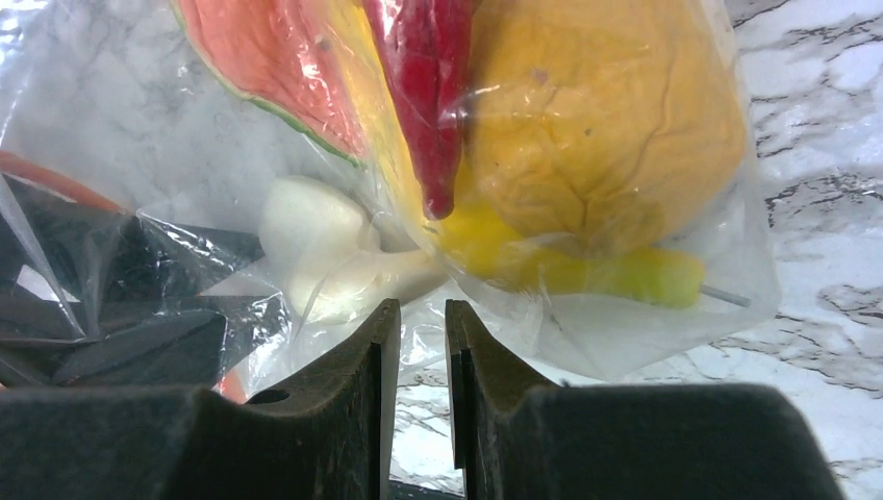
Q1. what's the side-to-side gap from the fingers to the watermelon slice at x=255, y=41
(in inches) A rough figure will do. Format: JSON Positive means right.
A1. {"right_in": -2}

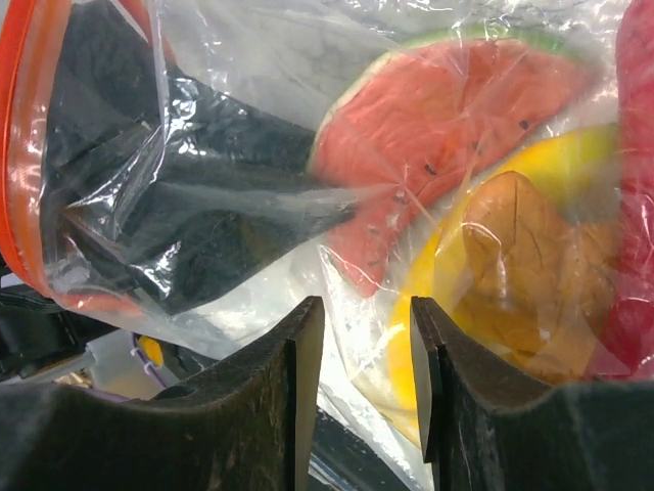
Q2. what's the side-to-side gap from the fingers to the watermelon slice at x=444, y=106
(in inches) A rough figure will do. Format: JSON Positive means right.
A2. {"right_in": 1}

